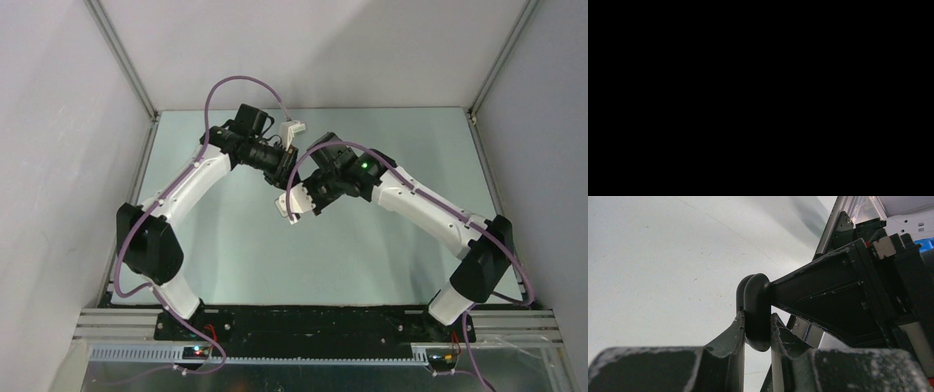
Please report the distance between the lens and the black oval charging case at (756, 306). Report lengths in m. 0.136 m.
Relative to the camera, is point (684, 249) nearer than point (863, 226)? Yes.
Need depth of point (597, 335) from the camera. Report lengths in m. It's roughly 0.247 m from the lens.
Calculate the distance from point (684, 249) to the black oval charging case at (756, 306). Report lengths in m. It's about 0.230 m.
